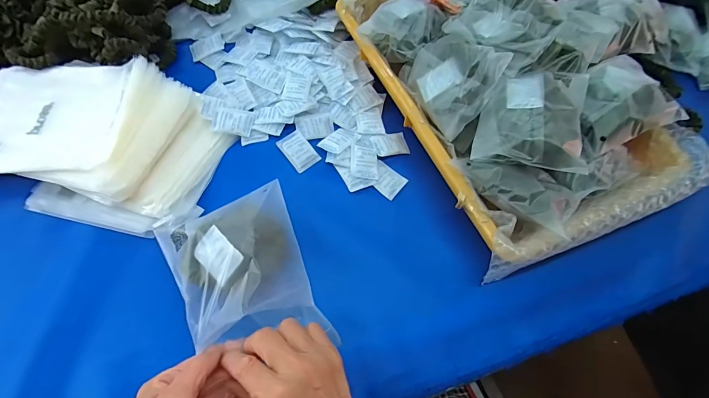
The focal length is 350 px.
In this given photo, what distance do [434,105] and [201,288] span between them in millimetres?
290

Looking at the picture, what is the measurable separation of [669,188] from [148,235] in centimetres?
54.1

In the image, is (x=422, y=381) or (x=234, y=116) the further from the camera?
(x=234, y=116)

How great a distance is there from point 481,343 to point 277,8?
495 millimetres

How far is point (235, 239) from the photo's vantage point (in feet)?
1.004

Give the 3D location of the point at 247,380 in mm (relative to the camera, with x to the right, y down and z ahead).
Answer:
(-80, 135, 257)

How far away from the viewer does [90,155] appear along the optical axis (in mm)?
352

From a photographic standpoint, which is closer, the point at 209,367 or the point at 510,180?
the point at 209,367

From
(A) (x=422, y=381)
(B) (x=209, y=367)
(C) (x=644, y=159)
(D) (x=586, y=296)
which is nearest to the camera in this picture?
(B) (x=209, y=367)

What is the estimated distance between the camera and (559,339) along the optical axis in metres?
0.332

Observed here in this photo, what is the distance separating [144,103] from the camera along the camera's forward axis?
1.254 ft

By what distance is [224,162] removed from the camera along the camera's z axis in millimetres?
398

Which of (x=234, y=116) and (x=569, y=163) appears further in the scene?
(x=234, y=116)

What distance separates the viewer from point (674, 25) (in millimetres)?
488

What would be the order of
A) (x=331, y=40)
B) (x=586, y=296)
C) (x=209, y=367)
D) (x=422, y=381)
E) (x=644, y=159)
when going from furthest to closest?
(x=331, y=40) → (x=644, y=159) → (x=586, y=296) → (x=422, y=381) → (x=209, y=367)

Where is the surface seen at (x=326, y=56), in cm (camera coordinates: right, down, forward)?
(-3.9, -19.6, 47.3)

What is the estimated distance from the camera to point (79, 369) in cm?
29.6

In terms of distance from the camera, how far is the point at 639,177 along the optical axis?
37.9cm

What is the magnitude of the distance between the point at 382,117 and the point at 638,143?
309mm

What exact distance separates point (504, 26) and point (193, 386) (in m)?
0.448

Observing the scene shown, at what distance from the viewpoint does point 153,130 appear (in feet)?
1.242

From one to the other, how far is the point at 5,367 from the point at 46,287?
0.236 ft

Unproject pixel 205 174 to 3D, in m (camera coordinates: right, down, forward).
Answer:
(-0.168, -0.028, 0.389)
